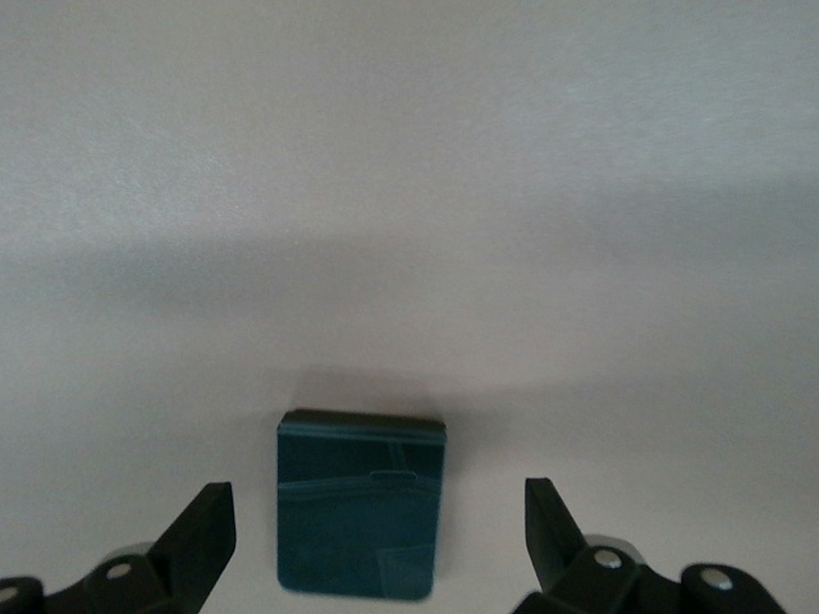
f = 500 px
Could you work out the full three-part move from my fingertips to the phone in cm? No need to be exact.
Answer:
Move the gripper 1 cm to the left, 3 cm down and 4 cm forward.
